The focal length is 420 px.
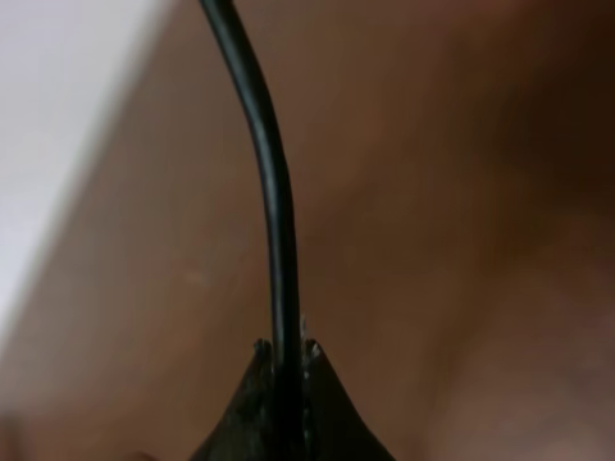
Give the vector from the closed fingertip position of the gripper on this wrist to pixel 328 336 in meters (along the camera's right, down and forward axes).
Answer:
(0.019, 0.028, 0.154)

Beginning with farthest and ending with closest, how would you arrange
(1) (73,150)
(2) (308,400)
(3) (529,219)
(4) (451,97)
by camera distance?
(1) (73,150) > (4) (451,97) > (3) (529,219) > (2) (308,400)

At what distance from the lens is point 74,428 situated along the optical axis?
1.577 ft

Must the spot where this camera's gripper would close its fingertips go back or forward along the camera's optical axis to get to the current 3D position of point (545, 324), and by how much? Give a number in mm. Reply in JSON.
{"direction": "forward", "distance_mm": 83}

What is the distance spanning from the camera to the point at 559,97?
0.592 ft

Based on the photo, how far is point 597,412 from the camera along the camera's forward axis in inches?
6.47

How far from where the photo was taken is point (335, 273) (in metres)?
0.25

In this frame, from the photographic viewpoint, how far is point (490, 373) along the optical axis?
19.0cm

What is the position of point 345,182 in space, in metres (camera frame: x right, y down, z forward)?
(0.022, -0.029, 0.250)

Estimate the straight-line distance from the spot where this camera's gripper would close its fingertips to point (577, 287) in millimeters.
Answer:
137

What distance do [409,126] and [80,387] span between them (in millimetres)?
480

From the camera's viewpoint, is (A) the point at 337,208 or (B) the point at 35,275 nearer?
(A) the point at 337,208

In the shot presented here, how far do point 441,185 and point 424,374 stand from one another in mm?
94

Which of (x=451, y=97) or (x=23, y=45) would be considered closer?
(x=451, y=97)

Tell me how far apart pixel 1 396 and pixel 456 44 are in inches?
34.40

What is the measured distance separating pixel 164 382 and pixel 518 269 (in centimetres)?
30.4

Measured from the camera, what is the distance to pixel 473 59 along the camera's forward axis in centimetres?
20.6

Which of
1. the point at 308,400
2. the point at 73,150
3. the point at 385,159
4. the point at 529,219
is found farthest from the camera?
the point at 73,150

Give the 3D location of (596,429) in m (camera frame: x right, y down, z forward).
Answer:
(0.109, 0.076, 0.164)

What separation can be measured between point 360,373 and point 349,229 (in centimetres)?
8.1

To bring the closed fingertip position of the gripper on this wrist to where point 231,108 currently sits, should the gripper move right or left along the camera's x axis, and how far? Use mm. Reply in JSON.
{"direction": "left", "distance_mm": 55}

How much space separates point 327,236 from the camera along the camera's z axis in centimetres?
25.5

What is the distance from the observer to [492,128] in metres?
0.20

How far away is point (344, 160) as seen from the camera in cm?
25.2

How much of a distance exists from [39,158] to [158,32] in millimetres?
264

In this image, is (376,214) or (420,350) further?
(376,214)

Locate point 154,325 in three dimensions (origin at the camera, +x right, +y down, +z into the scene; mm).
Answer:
(-143, 89, 378)
